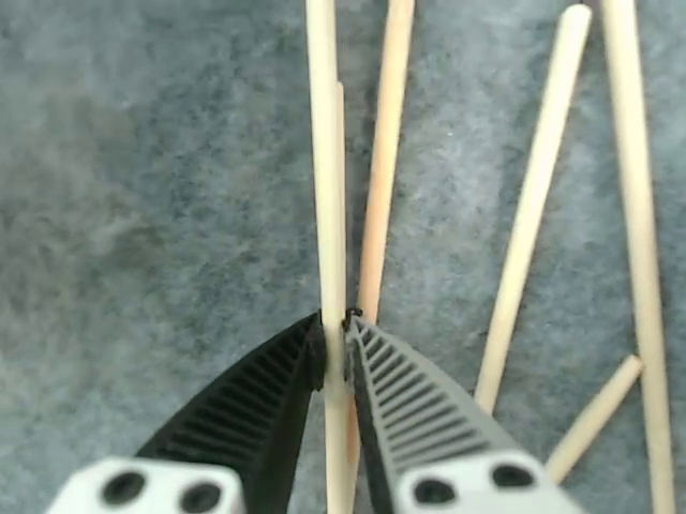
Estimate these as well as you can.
From the camera's point of view, how much farther is the point at (240, 176) than the point at (401, 435)? Reply in plain English.
The point at (240, 176) sits deeper in the scene than the point at (401, 435), by 3.1 cm.

camera to the grey bench at (130, 214) distance pls
Reply in plain English.
Measured from the camera, the grey bench at (130, 214) is 12.5 cm away.

Distance of the point at (66, 285) from the lens? Reply in plain English.
In this image, the depth of the point at (66, 285) is roughly 13.3 cm.

Depth of the point at (48, 486) from the viewer? Reply in plain English.
Looking through the camera, the point at (48, 486) is about 15.7 cm away.

Using depth, how far is the grey bench at (130, 214) from the point at (535, 56)? Reply in plain English.
The straight-line distance between the grey bench at (130, 214) and the point at (535, 56) is 10.4 cm.

